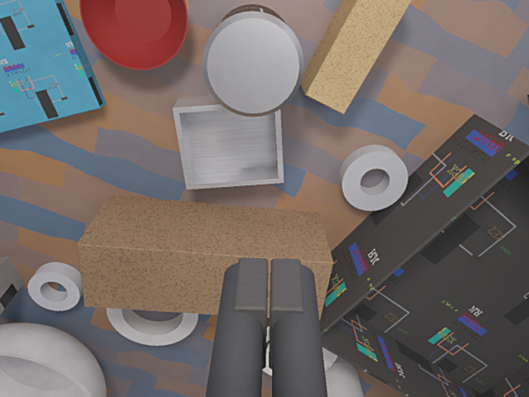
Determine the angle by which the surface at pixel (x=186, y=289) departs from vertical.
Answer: 90°.
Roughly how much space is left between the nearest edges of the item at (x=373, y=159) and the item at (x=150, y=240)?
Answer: 37 mm.
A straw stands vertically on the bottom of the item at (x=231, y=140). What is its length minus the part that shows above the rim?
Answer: 33 mm.
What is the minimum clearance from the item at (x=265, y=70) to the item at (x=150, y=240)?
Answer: 136 mm.
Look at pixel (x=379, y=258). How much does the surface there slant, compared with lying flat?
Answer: 90°.
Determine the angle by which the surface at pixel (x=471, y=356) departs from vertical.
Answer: 90°.
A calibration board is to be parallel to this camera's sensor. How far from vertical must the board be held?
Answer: 62°.
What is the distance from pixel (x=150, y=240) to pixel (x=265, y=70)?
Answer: 196 mm.
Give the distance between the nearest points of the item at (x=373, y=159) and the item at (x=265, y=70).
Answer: 115 mm.
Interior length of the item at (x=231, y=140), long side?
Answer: 89 mm.
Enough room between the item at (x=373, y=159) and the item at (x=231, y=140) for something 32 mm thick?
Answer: Yes.
